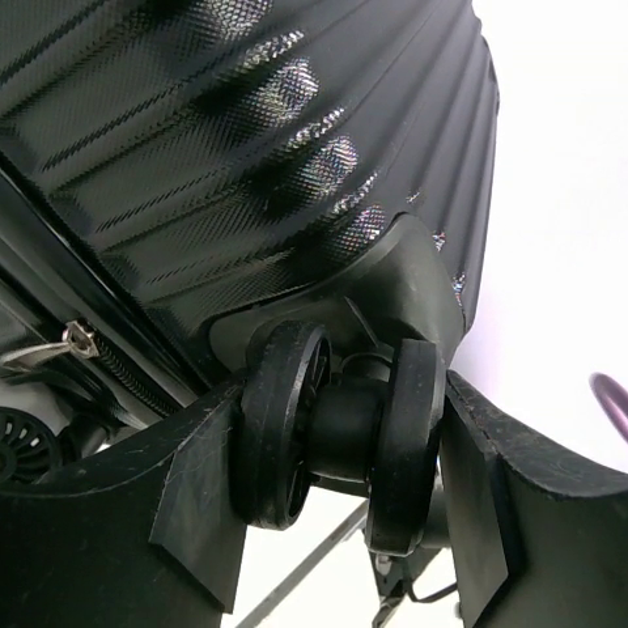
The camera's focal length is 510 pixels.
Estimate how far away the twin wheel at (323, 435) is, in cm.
10.9
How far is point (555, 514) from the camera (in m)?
0.056
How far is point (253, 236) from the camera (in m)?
0.210
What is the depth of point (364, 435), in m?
0.116
